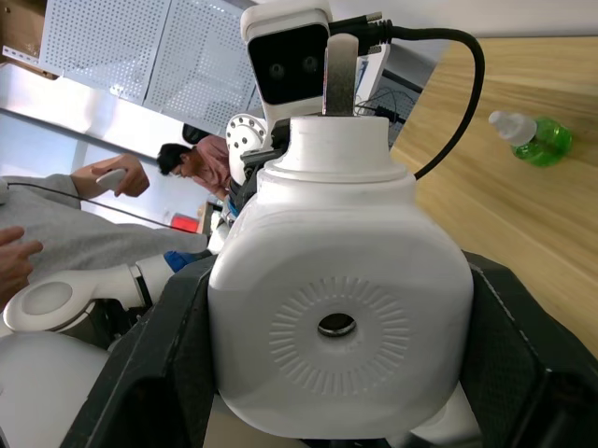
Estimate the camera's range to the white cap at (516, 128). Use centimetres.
34
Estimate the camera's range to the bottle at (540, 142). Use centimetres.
34
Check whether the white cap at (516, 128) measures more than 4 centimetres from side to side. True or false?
False
